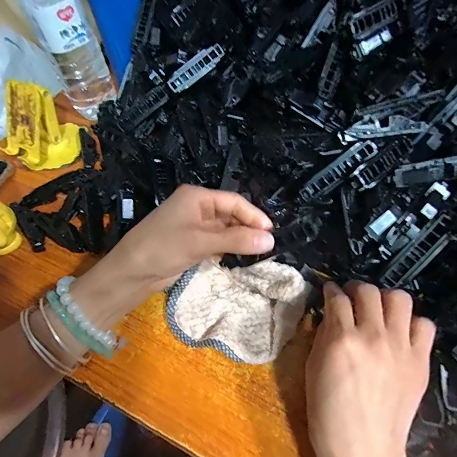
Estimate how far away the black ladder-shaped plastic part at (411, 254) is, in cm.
26.8
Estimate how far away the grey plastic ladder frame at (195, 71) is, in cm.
37.4
